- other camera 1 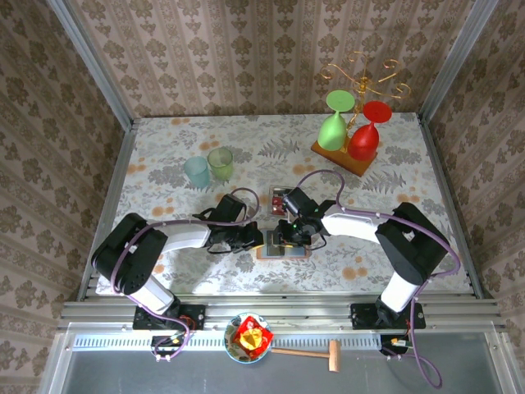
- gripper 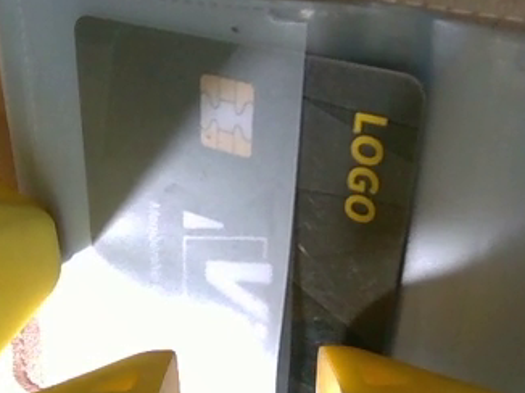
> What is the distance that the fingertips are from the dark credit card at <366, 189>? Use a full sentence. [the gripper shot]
The gap from the gripper tips to the dark credit card at <366, 189> is around 3.5 cm.
